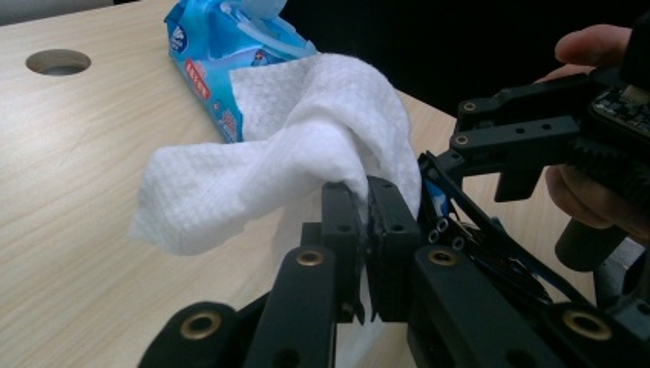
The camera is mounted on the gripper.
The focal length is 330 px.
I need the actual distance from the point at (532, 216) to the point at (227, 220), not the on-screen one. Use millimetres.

312 mm.

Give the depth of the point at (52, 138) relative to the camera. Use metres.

0.251 m.

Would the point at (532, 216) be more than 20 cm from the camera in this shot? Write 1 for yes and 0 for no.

1

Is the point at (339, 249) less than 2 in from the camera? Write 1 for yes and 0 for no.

0

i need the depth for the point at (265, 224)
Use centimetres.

24.3 cm.

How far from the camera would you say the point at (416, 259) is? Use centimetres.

7.0 cm.

